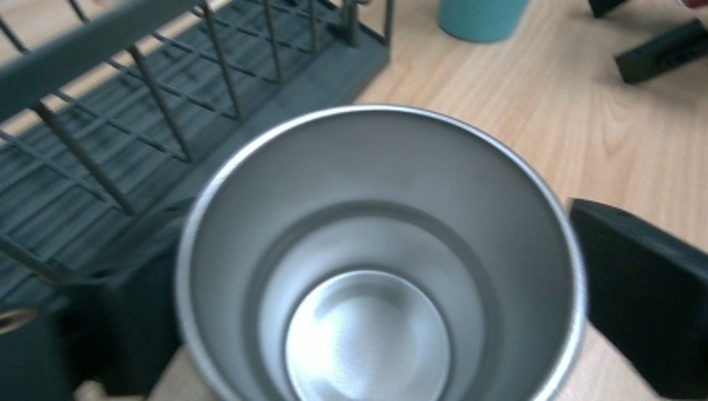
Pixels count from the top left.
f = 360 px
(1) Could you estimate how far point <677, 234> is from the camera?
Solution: 16.8 cm.
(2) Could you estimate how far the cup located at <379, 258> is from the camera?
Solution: 11.8 cm.
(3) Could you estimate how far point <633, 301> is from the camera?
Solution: 7.1 cm.
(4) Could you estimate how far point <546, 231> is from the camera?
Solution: 8.2 cm.
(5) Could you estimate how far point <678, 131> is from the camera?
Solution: 20.7 cm.
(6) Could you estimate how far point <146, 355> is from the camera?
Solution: 6.3 cm.
